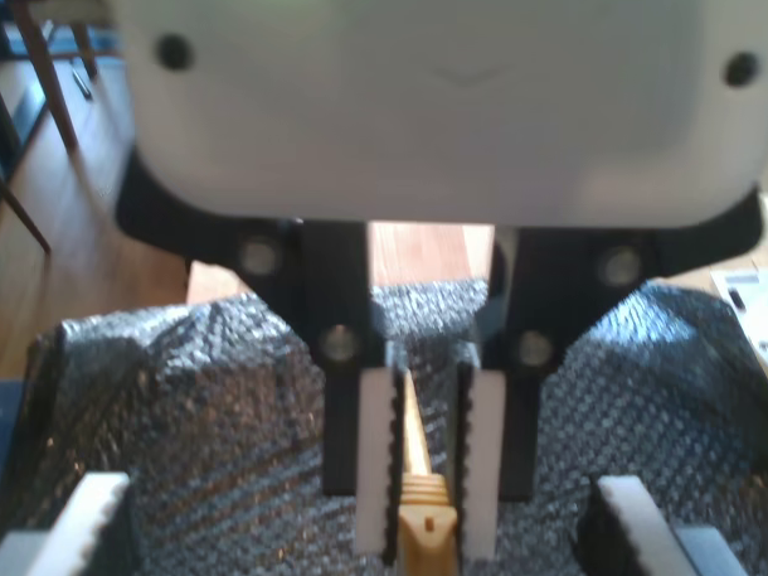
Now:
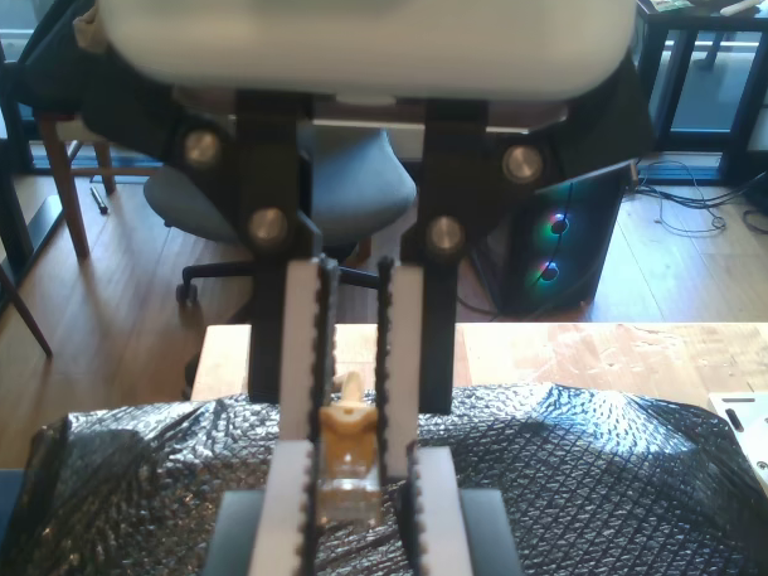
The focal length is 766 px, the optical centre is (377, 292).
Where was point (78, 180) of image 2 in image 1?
[58, 65]
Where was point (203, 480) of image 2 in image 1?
[202, 386]
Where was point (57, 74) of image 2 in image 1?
out of view
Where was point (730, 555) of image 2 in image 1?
[731, 441]
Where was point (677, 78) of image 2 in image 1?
out of view
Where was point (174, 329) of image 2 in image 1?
hidden
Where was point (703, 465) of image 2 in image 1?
[704, 351]
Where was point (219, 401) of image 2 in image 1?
[215, 304]
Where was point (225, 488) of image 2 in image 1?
[226, 393]
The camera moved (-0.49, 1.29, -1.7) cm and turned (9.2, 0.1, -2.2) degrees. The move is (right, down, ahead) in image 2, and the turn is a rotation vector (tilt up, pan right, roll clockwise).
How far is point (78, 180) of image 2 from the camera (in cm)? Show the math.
In image 1: (58, 65)
Lens distortion: small
Without the rotation = (58, 65) rotated by (-9.2, -0.1, 2.2) degrees = (74, 182)
Parallax in x = 74 - 78 = -4 px, too small to triangulate
Depth ~ 223.2 cm
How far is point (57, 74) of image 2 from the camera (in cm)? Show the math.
In image 1: out of view, so can't triangulate
Depth ~ 163.3 cm
